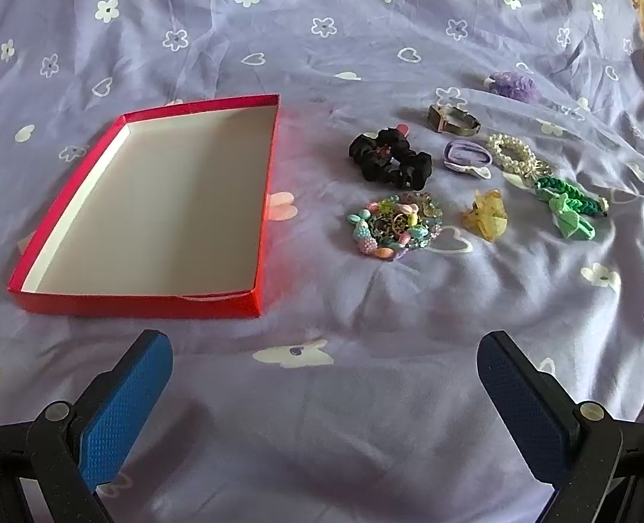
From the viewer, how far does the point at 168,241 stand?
0.916ft

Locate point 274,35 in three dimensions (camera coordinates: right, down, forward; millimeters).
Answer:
(-77, -357, 498)

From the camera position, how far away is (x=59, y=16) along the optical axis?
0.387 m

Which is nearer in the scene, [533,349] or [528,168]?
[533,349]

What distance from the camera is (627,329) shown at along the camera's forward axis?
195 mm

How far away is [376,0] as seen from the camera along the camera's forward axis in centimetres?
50.7

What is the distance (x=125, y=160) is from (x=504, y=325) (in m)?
0.401

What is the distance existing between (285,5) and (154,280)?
49.8 centimetres

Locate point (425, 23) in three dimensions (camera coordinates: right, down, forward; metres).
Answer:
(0.183, -0.413, 0.525)

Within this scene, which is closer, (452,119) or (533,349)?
(533,349)

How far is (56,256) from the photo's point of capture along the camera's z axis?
10.54 inches

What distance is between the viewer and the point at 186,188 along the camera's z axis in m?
0.322

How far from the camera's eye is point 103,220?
0.978ft

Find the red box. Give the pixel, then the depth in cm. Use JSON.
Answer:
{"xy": [153, 302], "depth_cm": 20.8}

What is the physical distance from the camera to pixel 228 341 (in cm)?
22.0

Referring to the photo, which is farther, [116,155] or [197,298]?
[116,155]

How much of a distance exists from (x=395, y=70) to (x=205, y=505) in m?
0.538

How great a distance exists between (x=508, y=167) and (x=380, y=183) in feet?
0.476
